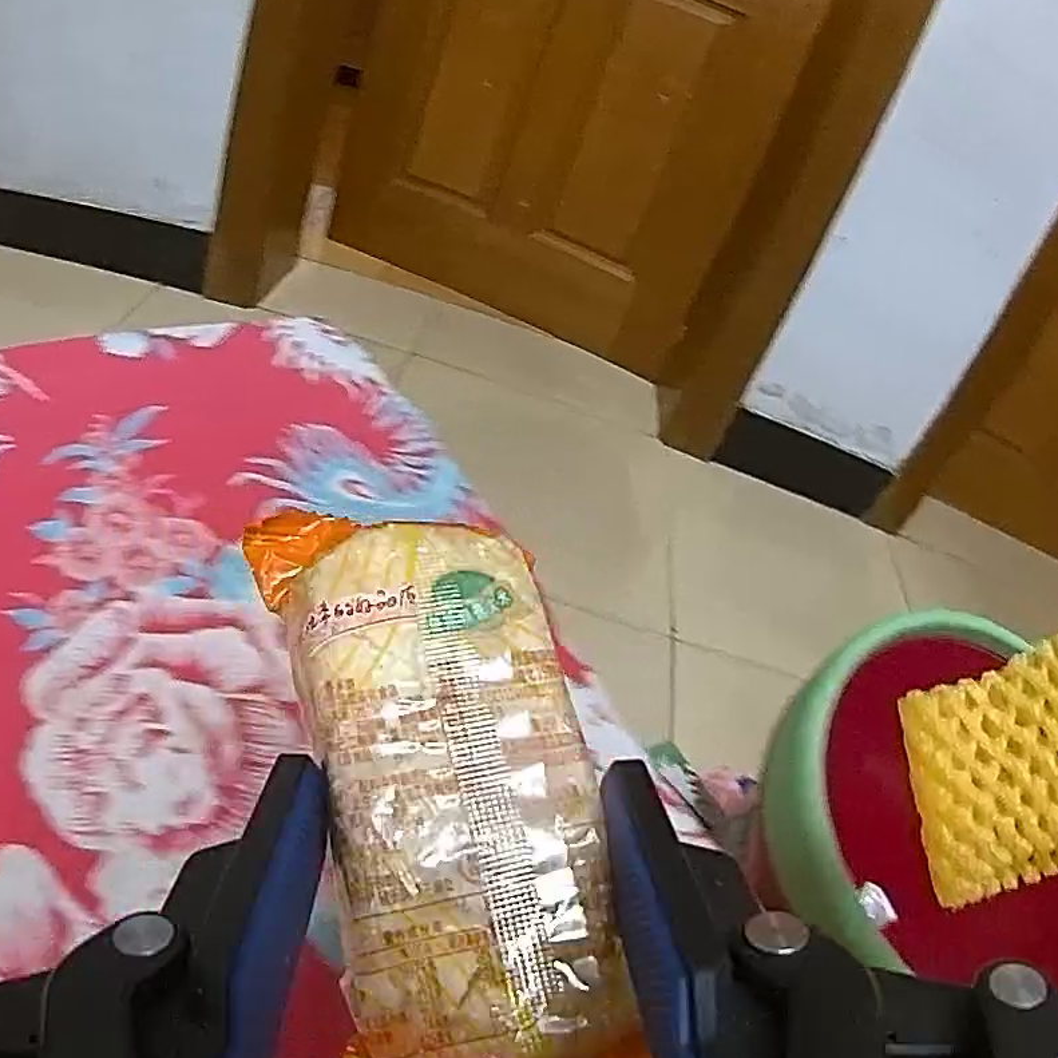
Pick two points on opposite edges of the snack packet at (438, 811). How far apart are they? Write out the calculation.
Actual size ≈ 3.8 cm
Edges: (333, 831), (597, 782)
Size in the image = √((597 − 333)² + (831 − 782)²) = 269 px
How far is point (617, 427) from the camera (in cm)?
146.1
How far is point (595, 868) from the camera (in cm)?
10.7
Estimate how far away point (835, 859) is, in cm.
27.9
